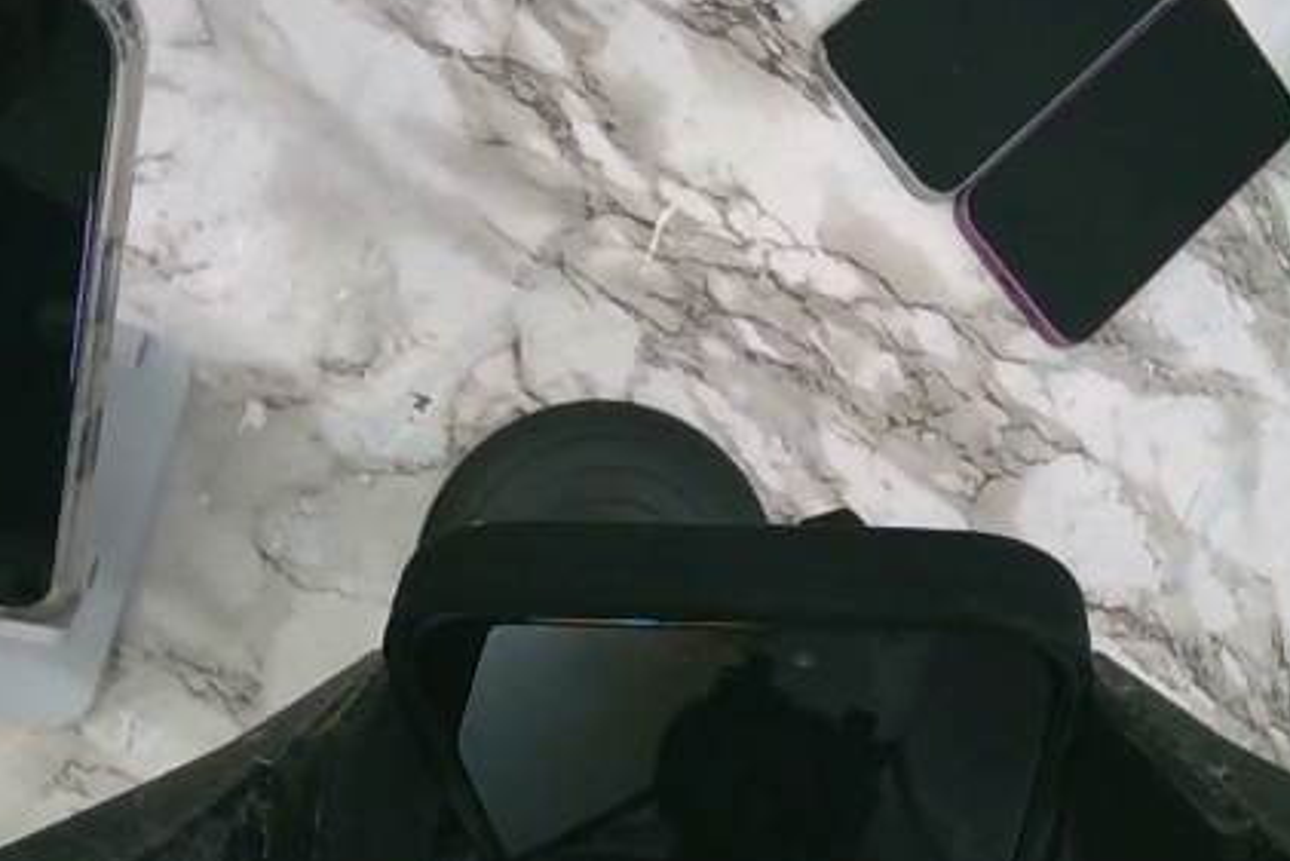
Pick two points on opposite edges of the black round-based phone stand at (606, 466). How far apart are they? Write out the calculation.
Real size ≈ 8.5 cm
Endpoints: (450, 478), (728, 458)
Apparent size = sqrt((728 - 450)^2 + (478 - 458)^2) = 279 px
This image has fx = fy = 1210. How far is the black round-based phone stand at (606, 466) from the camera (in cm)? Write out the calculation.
Depth = focal length * real size / apparent size = 1210 * 8.5 / 279 = 36.9 cm
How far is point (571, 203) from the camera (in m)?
0.377
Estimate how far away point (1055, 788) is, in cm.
13.9
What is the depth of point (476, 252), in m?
0.367
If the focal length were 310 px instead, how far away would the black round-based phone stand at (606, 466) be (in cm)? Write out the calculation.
Depth = focal length * real size / apparent size = 310 * 8.5 / 279 = 9.4 cm
